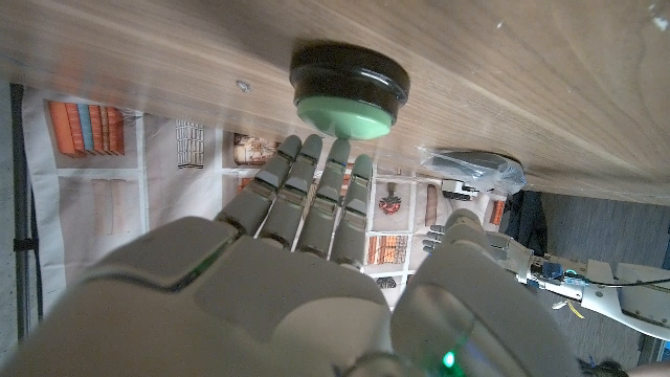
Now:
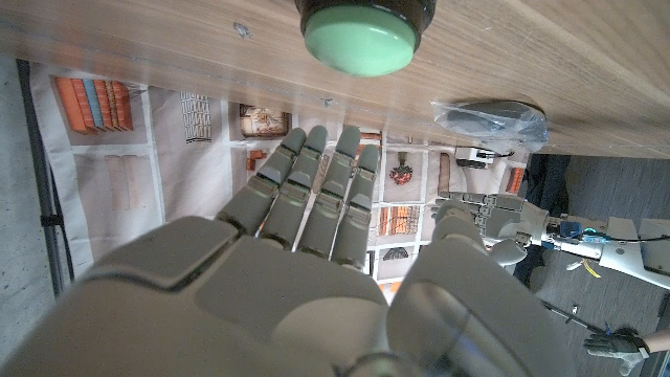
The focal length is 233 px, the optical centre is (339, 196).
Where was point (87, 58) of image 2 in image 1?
[85, 88]
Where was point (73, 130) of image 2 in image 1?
[61, 153]
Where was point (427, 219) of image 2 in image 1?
[415, 249]
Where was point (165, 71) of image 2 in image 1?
[163, 104]
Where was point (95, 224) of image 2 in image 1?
[73, 249]
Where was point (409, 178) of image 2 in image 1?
[398, 208]
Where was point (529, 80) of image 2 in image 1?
[504, 140]
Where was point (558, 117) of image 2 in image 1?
[533, 166]
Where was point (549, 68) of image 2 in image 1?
[520, 134]
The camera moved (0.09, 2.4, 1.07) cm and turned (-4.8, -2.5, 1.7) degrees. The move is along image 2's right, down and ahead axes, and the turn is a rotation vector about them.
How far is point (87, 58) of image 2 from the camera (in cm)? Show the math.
Same point in image 1: (85, 88)
Lens distortion: small, but non-square pixels can throw off triangulation
Depth by eye ≈ 39.0 cm
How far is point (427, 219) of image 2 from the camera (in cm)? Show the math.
Same point in image 1: (415, 249)
Lens distortion: small
Without the rotation = (415, 249) rotated by (4.8, 2.5, -1.7) degrees = (426, 227)
Parallax in y = 227 - 219 = 8 px, too small to triangulate
Depth by eye ≈ 95.7 cm
